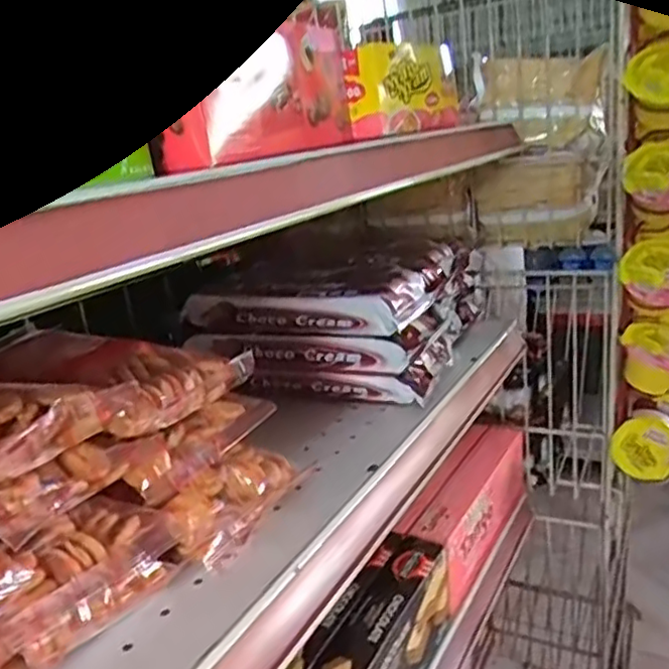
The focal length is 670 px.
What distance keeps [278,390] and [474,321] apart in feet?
0.742

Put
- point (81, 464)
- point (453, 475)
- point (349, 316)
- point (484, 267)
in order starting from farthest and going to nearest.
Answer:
1. point (484, 267)
2. point (453, 475)
3. point (349, 316)
4. point (81, 464)

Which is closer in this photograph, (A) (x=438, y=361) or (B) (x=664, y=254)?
(A) (x=438, y=361)

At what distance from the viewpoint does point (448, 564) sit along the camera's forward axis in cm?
56.4

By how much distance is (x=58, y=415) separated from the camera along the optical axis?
281 millimetres

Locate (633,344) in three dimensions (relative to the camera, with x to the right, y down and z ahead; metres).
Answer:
(0.301, 0.010, 0.679)

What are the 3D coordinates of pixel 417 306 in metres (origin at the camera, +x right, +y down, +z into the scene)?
(0.064, -0.021, 0.521)

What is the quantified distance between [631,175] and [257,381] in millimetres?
403

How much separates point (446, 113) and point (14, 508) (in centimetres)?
50.3

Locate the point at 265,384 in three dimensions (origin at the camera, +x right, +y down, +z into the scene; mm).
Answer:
(-60, 43, 583)

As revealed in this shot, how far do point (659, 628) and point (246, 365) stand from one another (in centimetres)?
143.4

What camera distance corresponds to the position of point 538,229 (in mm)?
724

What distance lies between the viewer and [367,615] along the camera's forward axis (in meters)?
0.483

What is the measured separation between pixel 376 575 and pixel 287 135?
1.108 ft

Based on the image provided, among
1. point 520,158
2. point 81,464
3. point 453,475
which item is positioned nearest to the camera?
point 81,464

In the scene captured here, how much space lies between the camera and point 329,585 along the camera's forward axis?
37.0 cm

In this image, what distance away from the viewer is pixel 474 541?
2.008ft

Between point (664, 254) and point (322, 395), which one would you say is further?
point (664, 254)

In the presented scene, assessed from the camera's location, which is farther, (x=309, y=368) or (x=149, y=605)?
(x=309, y=368)

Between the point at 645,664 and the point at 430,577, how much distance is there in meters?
1.162

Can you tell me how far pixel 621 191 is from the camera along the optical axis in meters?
0.662

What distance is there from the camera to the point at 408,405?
520 millimetres

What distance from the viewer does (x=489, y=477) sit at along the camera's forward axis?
0.665 meters
